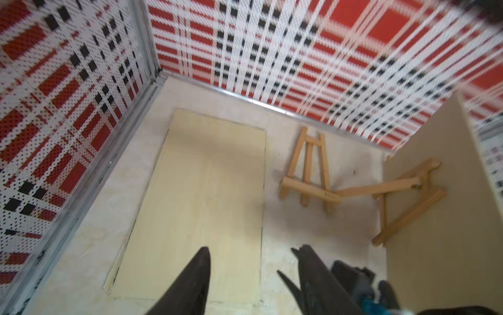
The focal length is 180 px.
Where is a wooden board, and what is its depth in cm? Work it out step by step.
Pixel: (203, 204)
Edge pixels: (142, 203), (262, 209)
Apparent span = sqrt((262 - 142)^2 + (209 - 203)^2) = 120 px
Physical span: about 30.0 cm
Depth = focal length * physical span / apparent span = 180 * 30.0 / 120 = 45.0 cm
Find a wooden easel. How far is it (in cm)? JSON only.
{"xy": [414, 179], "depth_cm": 39.8}
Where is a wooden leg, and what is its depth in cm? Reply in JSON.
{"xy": [283, 193], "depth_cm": 52.7}
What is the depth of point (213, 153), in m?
0.53
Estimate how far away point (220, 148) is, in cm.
54.2
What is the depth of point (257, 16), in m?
0.48
